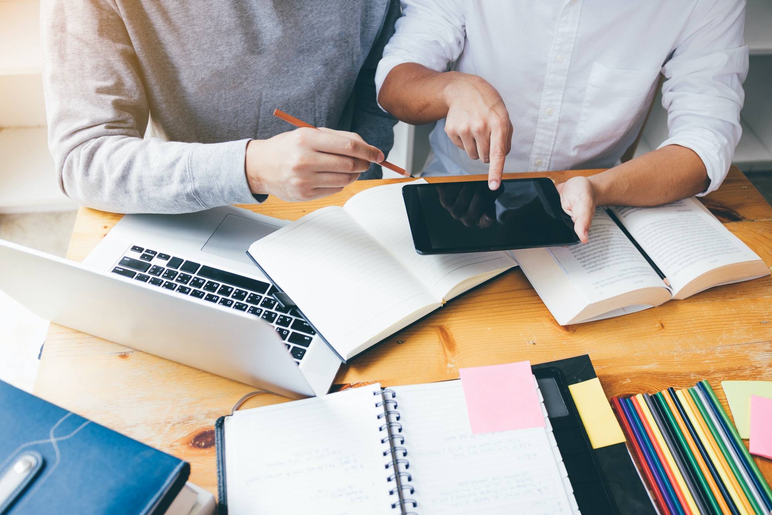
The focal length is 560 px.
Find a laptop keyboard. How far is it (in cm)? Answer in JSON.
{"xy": [217, 291], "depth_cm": 57.8}
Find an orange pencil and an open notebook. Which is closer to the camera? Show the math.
Orange pencil: pixel (310, 126), depth ≈ 61.0 cm
Open notebook: pixel (387, 456), depth ≈ 48.3 cm
Compare the depths: 48.3 < 61.0
Closer to the camera: open notebook
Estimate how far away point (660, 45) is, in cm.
76.4
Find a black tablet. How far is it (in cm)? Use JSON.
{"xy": [487, 216], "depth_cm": 61.5}
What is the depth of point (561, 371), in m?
0.544
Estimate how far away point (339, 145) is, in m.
0.552
